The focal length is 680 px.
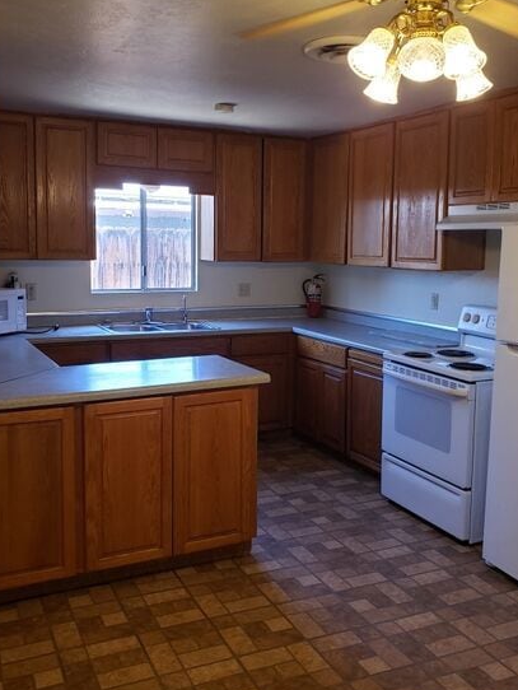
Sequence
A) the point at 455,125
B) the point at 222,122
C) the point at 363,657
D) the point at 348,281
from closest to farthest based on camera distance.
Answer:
the point at 363,657
the point at 455,125
the point at 222,122
the point at 348,281

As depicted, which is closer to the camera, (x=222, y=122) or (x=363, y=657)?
(x=363, y=657)

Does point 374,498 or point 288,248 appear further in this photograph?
point 288,248

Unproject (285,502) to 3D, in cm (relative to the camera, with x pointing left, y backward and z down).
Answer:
(-16, -401, 91)

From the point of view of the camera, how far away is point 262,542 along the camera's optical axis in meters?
3.48

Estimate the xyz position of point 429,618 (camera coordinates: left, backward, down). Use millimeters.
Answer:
(-688, -2776, 1096)

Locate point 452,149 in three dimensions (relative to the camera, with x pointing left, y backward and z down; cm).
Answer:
(-109, -375, -110)

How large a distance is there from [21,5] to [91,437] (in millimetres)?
1674

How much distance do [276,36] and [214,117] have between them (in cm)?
192

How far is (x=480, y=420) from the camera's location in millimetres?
3344

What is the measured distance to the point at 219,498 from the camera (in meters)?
3.24

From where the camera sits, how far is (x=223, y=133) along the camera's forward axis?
4.88 m

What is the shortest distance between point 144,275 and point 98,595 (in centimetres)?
274

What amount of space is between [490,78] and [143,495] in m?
2.50

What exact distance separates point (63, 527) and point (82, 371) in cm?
72

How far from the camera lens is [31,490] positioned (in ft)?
9.43

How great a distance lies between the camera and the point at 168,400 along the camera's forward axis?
3063 mm

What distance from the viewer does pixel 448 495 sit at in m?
3.49

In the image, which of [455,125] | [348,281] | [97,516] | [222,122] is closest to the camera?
[97,516]

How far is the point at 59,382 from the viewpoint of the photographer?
9.91ft

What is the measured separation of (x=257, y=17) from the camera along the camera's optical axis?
232cm

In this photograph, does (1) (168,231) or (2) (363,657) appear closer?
(2) (363,657)

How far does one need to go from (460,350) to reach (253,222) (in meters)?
1.97
